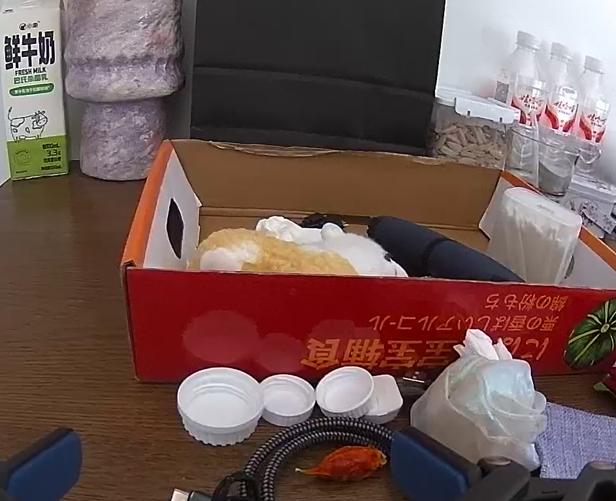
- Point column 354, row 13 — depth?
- About 18.2 inches.
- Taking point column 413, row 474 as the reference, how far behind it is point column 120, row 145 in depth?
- About 14.9 inches.
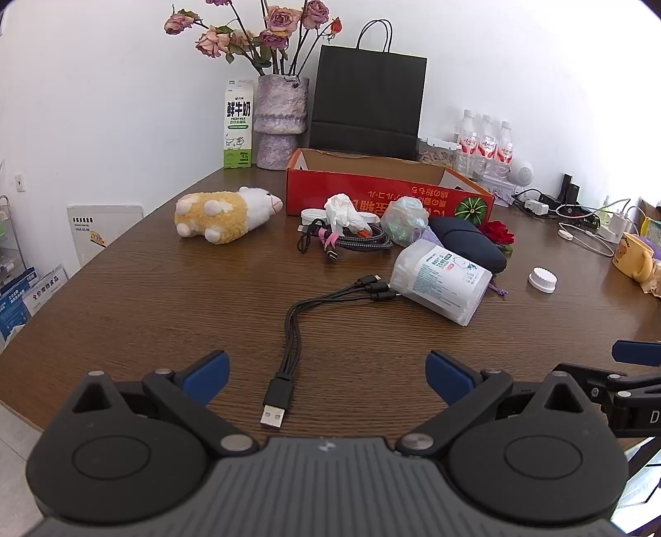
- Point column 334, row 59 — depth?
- About 23.3 inches.
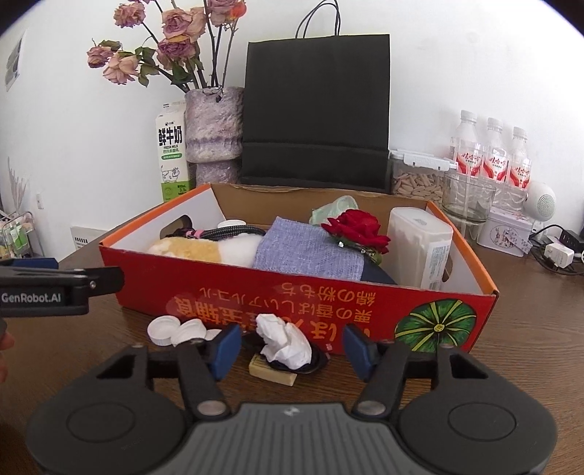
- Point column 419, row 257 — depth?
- About 8.4 inches.
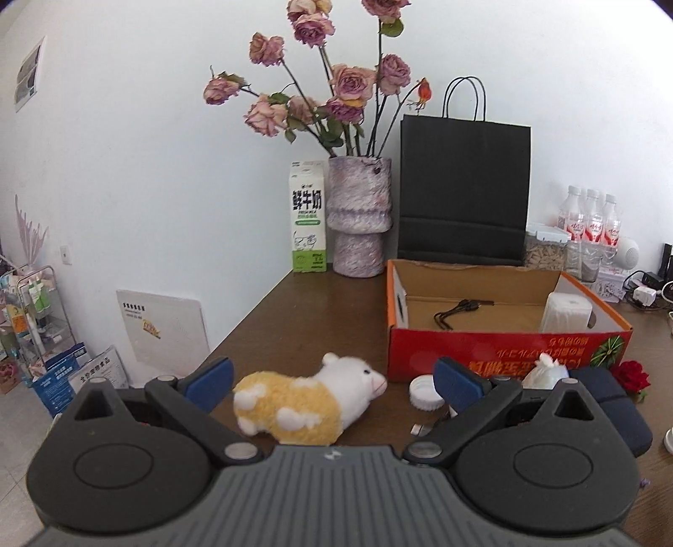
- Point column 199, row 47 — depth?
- About 24.7 inches.
